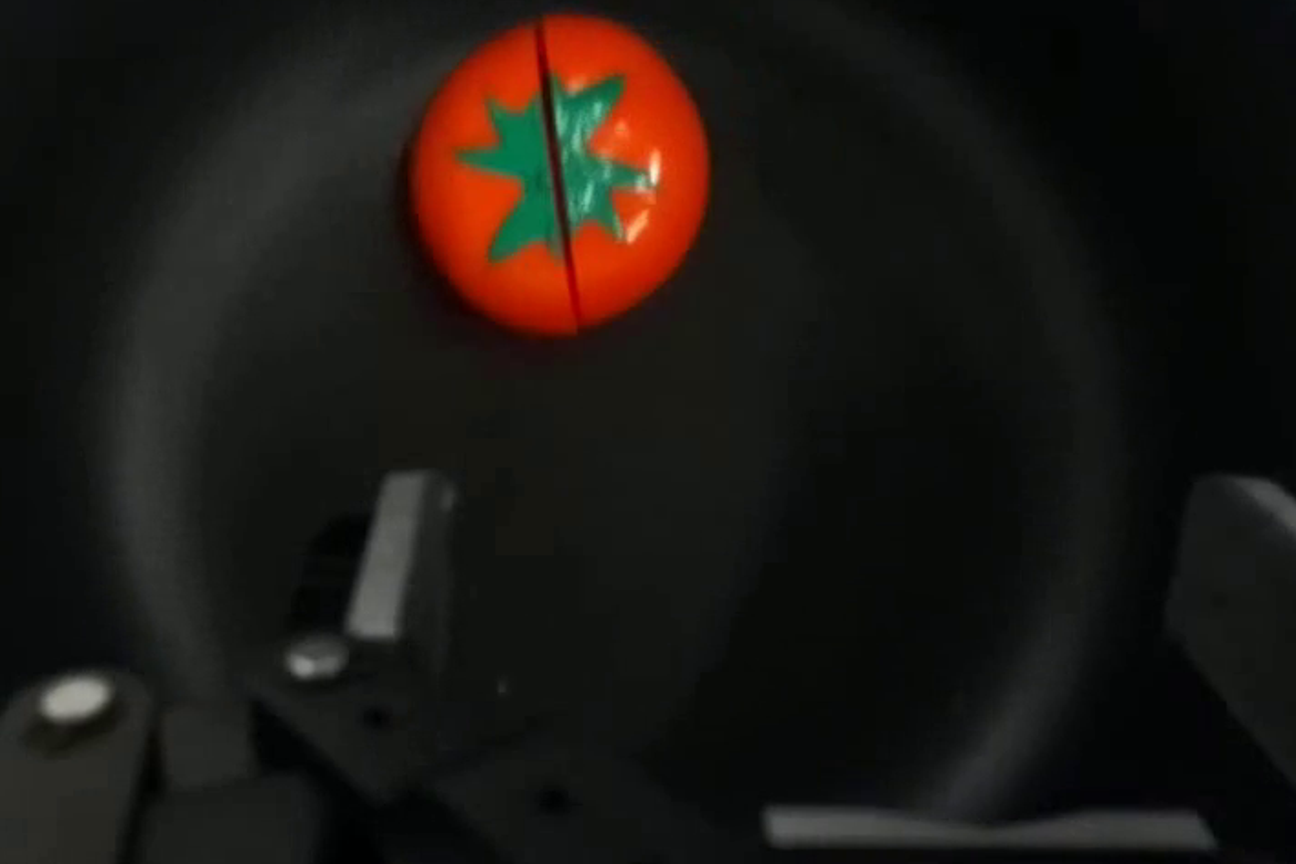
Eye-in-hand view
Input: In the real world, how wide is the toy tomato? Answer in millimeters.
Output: 58 millimeters.
